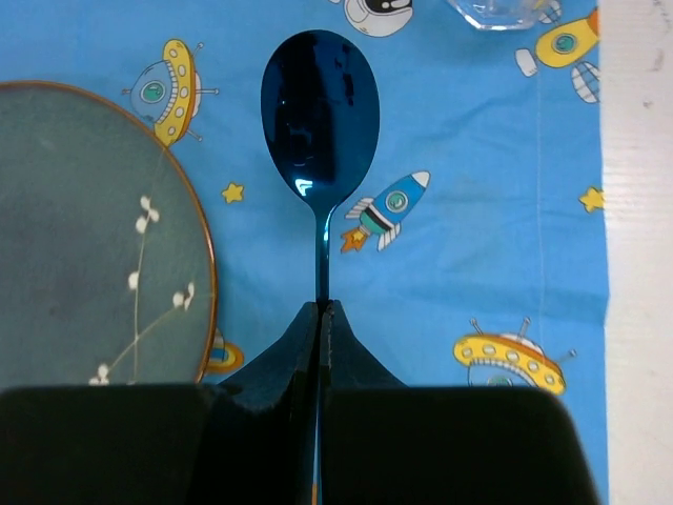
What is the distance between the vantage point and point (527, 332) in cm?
20.8

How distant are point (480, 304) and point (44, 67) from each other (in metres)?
0.278

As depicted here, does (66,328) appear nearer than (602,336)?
No

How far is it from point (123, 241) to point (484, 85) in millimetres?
207

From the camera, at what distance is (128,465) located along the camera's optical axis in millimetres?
30

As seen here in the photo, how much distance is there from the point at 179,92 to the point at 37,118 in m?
0.075

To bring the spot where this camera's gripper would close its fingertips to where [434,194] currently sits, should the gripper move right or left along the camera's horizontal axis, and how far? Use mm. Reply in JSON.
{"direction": "right", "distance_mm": 55}

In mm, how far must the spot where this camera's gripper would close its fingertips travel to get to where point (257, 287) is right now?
83

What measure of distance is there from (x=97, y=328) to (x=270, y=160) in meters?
0.131

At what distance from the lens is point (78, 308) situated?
0.742 feet

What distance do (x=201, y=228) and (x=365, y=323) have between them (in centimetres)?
9.5

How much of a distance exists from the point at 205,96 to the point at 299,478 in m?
0.214

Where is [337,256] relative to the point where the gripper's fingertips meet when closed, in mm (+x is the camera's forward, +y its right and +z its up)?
(69, 4, 19)

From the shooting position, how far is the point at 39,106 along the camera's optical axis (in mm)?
218

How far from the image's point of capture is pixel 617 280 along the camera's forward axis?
0.205m

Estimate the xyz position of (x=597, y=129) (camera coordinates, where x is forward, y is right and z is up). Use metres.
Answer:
(0.207, 0.130, 0.063)

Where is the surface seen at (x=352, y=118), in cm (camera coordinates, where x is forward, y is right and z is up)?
(13.6, 0.5, 4.5)

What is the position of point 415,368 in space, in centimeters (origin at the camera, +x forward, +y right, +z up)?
(21.3, 4.0, -5.8)

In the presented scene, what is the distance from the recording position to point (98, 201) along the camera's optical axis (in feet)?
0.735

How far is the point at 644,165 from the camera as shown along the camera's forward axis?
0.672ft

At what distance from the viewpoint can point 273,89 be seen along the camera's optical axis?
13.4 cm

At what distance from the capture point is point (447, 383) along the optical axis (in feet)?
0.694

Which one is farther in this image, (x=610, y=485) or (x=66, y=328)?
(x=66, y=328)

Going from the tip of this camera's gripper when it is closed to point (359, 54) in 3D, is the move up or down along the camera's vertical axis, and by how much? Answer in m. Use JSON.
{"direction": "up", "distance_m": 0.083}
